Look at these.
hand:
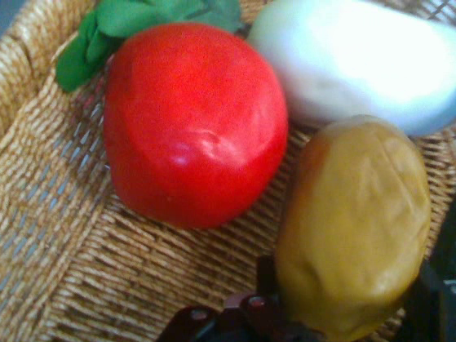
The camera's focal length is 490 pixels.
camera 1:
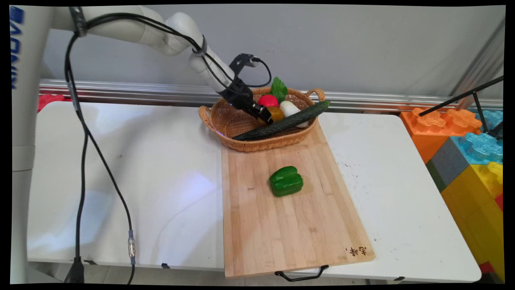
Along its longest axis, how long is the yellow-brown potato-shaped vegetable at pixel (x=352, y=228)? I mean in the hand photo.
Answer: approximately 0.072m
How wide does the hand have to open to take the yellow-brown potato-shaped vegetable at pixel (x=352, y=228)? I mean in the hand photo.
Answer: approximately 0.045m
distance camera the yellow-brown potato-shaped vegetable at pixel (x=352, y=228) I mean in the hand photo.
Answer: approximately 0.146m
